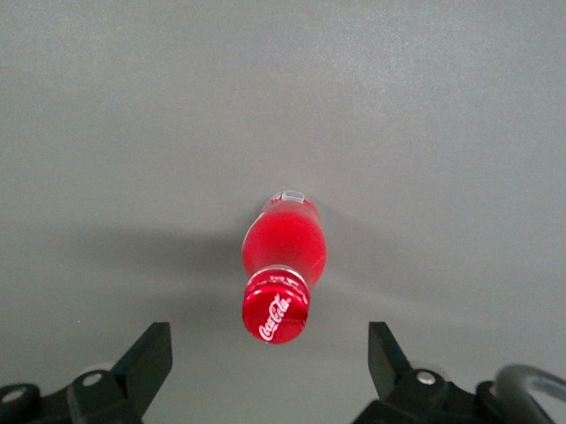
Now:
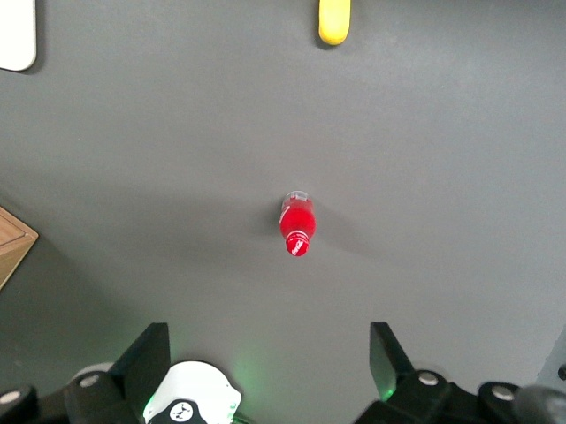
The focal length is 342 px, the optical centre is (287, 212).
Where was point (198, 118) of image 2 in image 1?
[86, 64]
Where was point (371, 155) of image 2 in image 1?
[423, 103]
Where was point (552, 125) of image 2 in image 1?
out of view
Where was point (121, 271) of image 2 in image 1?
out of view
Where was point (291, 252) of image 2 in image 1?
[259, 331]
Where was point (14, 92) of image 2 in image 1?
out of view
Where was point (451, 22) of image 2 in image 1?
out of view
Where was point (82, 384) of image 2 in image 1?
on the gripper
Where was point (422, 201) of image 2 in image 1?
[527, 186]
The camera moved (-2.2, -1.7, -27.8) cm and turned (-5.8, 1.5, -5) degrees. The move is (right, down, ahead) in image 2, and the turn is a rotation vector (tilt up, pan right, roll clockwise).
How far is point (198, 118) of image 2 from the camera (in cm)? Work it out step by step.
Same point in image 1: (86, 64)
Lens distortion: small
Corrected for the turn = (86, 64) rotated by (5.8, -1.5, 5) degrees = (79, -1)
Disparity in x = 79 - 198 = -119 px
Pixels from centre = 79 - 287 = -208 px
Depth = (focal length * move right - pixels from centre * move ahead) / disparity = (342 * (-2.2) - (-208) * (-27.8)) / (-119) = (-752.4 - 5782.4) / (-119) = -6534.8 / (-119) = 54.9 cm
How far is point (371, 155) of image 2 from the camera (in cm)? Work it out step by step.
Same point in image 1: (423, 103)
Lens distortion: small
Corrected for the turn = (423, 103) rotated by (5.8, -1.5, 5) degrees = (428, 77)
Disparity in y = 77 - 155 = -78 px
Pixels from centre = 77 - 212 = -135 px
Depth = (focal length * move down - pixels from centre * move ahead) / disparity = (342 * (-1.7) - (-135) * (-27.8)) / (-78) = (-581.4 - 3753) / (-78) = -4334.4 / (-78) = 55.6 cm
